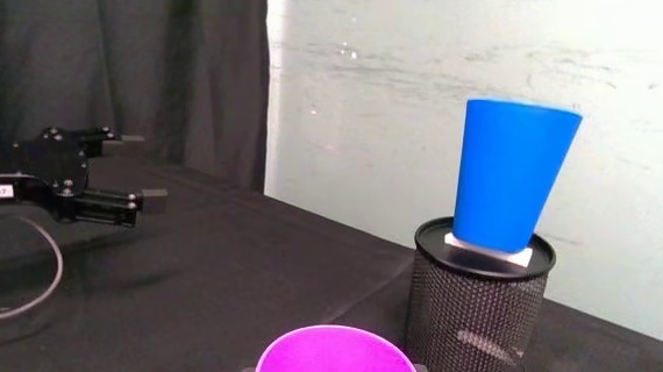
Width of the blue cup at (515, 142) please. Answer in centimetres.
The span of the blue cup at (515, 142) from edge to edge is 5.1 centimetres.
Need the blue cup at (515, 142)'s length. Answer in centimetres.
The longest side of the blue cup at (515, 142) is approximately 8.2 centimetres.
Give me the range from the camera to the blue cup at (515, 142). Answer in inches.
The estimated depth of the blue cup at (515, 142) from the camera is 9.6 inches.
